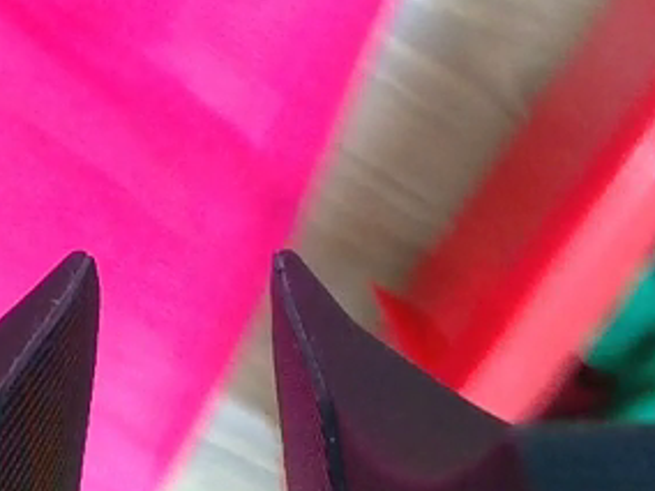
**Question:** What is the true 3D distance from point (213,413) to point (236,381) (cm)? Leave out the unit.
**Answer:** 1.1

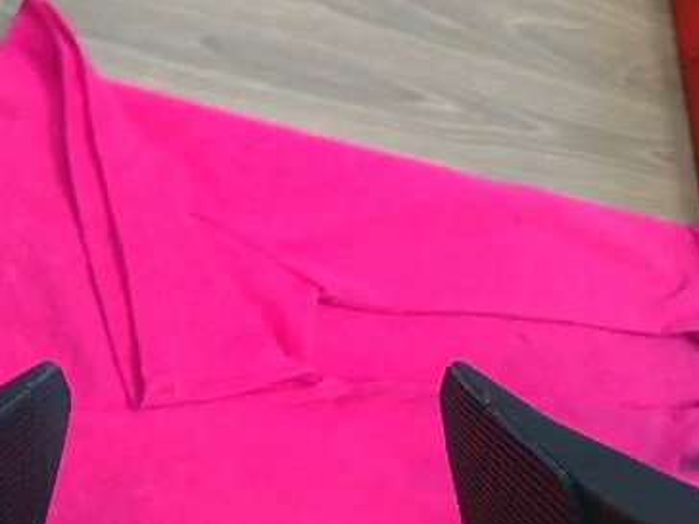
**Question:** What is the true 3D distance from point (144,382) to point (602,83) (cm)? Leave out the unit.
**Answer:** 44.5

